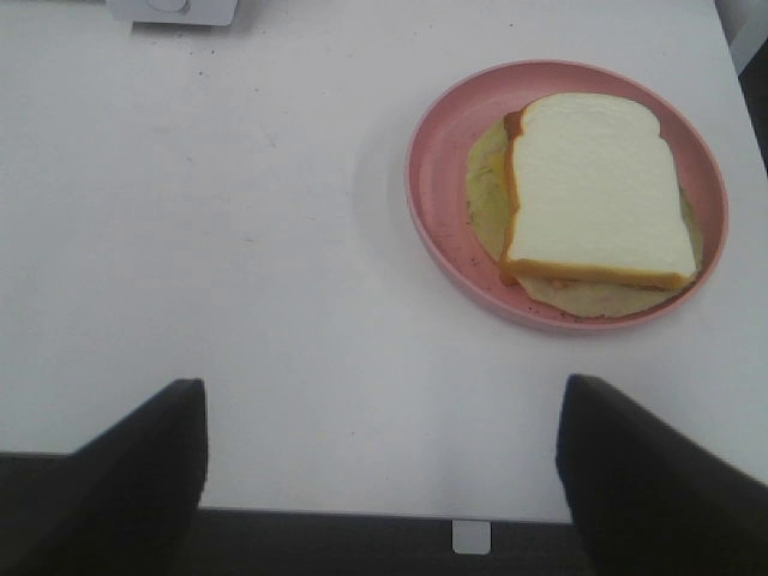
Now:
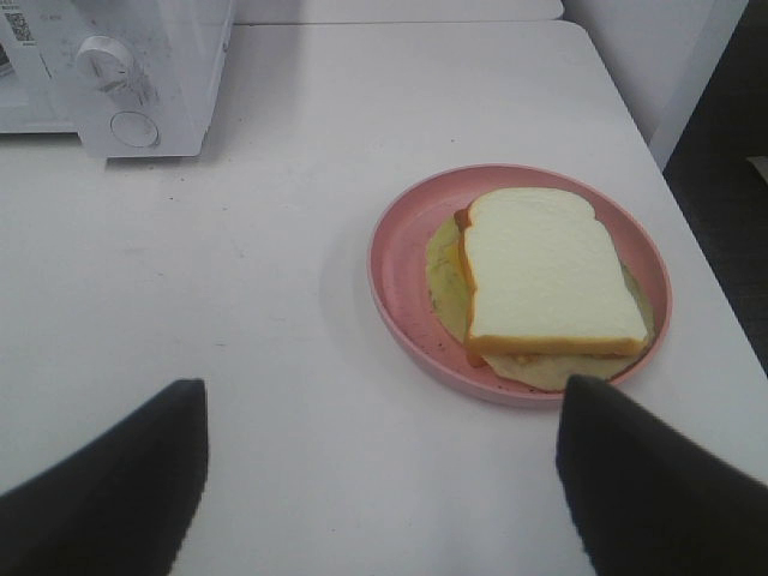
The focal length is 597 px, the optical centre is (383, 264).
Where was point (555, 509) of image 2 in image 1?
hidden
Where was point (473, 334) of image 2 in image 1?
[510, 257]
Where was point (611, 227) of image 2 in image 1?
[675, 145]
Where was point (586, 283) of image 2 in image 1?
[638, 210]
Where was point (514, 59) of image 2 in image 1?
out of view
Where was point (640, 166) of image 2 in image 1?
[717, 71]
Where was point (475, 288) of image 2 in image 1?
[518, 207]
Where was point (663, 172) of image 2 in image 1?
[740, 76]
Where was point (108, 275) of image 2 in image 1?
[136, 155]
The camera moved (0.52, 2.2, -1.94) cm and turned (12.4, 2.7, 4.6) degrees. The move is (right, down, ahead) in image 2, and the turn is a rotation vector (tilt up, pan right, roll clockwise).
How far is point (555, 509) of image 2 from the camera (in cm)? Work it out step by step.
In image 1: hidden, so can't triangulate
Depth by eye ~ 33.6 cm
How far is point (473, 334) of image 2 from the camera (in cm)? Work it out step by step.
In image 1: (510, 257)
Lens distortion: small
With the camera's turn undone = (510, 257) rotated by (-12.4, -2.7, -4.6) degrees = (487, 378)
Parallax in y = 378 - 334 = 44 px
Pixels from centre = 378 - 264 = 114 px
Depth = (focal length * move down - pixels from centre * move ahead) / parallax = (597 * 2.2 - 114 * (-1.94)) / 44 = (1313.4 - (-221.16)) / 44 = 1534.56 / 44 = 34.9 cm
